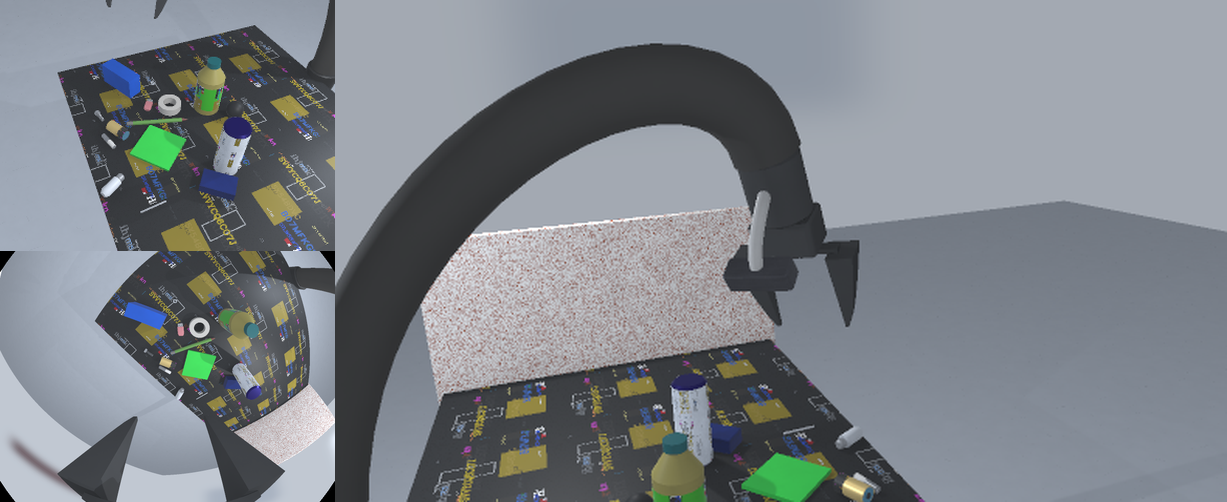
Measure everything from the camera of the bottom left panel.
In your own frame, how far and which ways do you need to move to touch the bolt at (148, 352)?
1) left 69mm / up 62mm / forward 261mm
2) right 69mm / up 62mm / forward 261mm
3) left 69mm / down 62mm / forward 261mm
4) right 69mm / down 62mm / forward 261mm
1
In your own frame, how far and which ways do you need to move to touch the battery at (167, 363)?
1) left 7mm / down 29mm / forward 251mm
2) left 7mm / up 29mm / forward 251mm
2
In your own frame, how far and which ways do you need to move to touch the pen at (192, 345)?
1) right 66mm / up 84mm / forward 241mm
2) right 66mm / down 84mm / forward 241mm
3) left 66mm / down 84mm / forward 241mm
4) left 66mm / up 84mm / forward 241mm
1
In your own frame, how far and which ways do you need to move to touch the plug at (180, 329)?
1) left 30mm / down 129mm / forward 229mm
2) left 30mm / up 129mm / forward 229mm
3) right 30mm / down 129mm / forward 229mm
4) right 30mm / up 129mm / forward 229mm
4
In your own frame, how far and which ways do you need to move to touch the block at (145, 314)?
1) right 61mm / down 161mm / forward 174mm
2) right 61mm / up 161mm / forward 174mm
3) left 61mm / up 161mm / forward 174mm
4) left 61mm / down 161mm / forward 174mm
3
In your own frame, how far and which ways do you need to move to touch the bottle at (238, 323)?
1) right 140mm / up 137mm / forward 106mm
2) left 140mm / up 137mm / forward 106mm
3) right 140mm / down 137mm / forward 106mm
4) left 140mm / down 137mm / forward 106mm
1
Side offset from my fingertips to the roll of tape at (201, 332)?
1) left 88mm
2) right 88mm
2
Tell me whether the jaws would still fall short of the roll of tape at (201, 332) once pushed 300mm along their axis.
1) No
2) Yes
1
